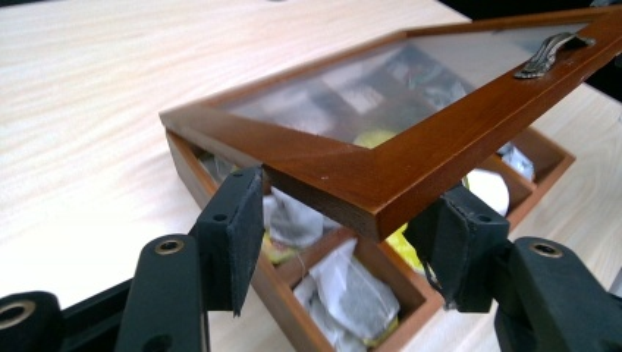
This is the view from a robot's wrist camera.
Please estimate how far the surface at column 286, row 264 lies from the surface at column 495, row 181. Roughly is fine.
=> Approximately 6 inches.
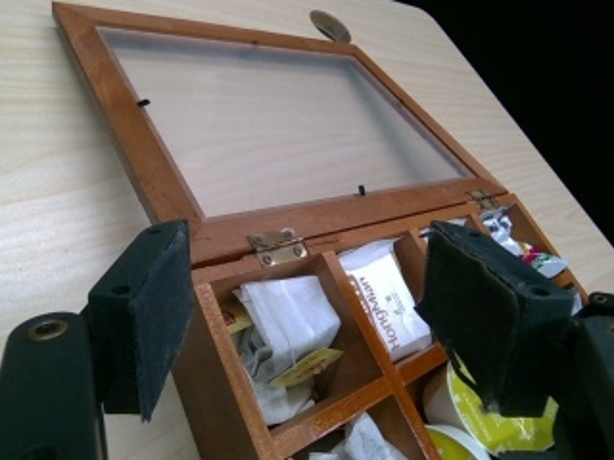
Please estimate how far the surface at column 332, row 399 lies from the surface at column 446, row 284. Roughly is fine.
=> Approximately 3 inches.
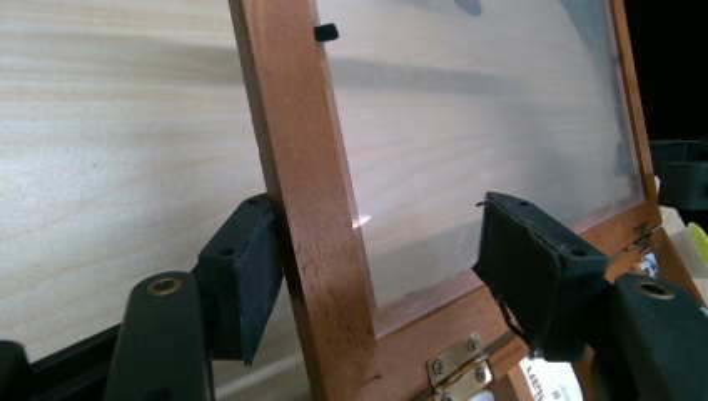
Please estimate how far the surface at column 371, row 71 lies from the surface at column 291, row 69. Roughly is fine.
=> Approximately 6 inches.
